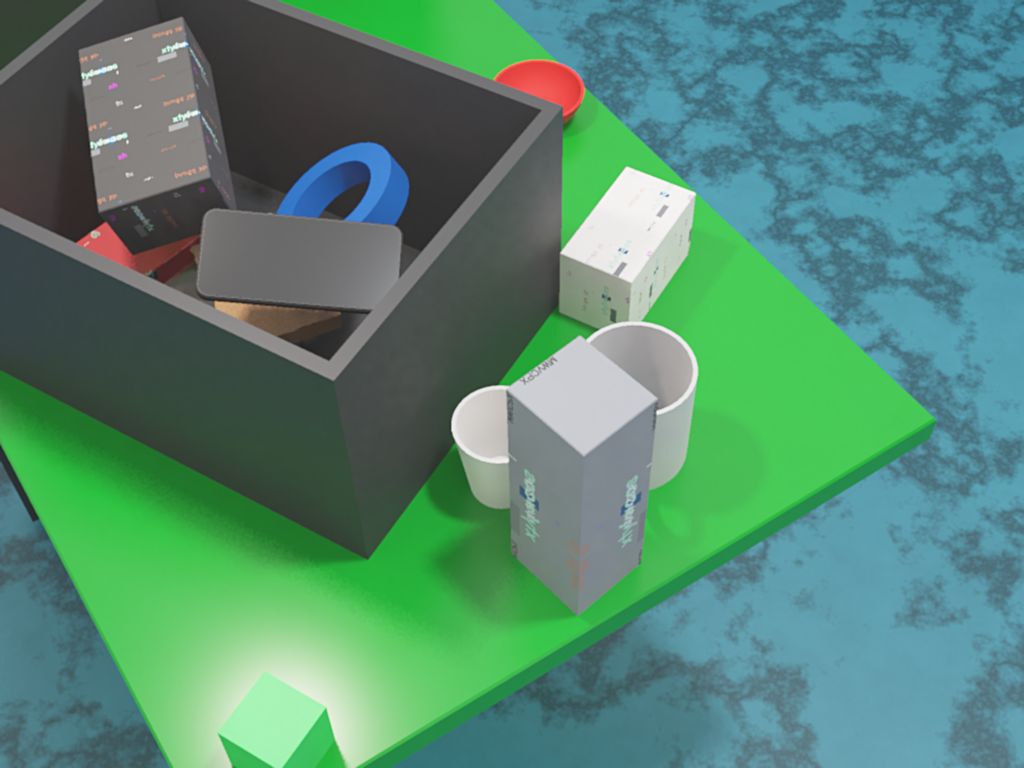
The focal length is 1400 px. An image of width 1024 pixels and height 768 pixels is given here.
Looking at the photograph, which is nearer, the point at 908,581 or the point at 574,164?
the point at 574,164

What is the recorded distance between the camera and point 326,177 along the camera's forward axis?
1.111m

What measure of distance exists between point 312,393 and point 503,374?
0.277 m

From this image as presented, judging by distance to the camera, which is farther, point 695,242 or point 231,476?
point 695,242

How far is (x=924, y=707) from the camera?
5.458 ft

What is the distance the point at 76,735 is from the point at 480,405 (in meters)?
0.870

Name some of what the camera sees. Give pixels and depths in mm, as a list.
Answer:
- cube (276, 728): 922 mm
- phone (296, 261): 1014 mm

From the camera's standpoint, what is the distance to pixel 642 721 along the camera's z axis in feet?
5.444

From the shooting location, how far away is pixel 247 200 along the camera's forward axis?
129.8 centimetres

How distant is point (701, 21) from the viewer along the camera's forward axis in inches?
97.27

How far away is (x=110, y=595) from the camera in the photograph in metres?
1.045

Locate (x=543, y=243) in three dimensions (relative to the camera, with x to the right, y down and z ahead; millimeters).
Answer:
(25, -113, 1123)

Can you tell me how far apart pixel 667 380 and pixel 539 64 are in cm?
41.9

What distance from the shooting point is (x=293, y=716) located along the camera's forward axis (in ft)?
3.042

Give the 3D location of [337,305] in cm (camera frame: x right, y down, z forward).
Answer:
(-12.6, -5.7, 100.9)

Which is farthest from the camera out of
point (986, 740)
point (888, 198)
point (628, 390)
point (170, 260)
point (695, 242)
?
point (888, 198)

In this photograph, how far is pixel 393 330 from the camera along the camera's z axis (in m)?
0.936

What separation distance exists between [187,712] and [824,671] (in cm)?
94.1
